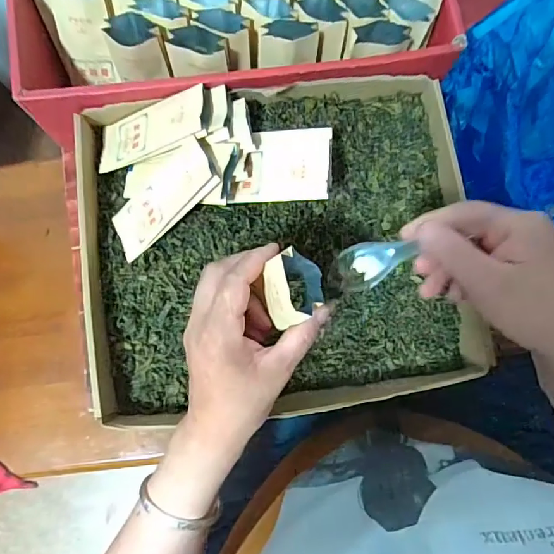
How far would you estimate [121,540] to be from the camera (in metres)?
0.316

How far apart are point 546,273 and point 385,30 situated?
0.252 meters

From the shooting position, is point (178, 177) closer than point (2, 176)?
Yes

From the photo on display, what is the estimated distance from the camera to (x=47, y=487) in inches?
37.82

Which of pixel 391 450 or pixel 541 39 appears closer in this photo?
pixel 391 450

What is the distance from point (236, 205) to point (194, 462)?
0.203 m

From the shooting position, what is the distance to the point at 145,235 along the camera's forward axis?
0.375 m

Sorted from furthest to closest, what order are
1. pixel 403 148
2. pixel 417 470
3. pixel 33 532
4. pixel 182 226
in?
pixel 33 532 > pixel 403 148 > pixel 182 226 > pixel 417 470

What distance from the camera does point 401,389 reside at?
373 mm

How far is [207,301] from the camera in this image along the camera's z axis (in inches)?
12.18

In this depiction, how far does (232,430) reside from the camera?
12.05 inches

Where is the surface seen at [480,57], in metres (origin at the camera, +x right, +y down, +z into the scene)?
(0.205, -0.221, 0.450)

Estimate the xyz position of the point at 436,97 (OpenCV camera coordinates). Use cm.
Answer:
(14.3, -16.2, 40.3)

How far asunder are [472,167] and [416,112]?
0.074 meters

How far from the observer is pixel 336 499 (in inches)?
11.90

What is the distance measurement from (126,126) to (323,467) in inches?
13.37

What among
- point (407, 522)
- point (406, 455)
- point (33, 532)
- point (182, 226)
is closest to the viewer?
point (407, 522)

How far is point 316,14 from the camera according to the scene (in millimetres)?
397

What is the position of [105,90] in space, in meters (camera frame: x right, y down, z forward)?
(-0.149, -0.162, 0.388)

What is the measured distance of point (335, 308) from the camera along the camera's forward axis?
0.446m

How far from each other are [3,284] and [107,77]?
307 mm

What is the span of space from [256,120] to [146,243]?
0.495ft
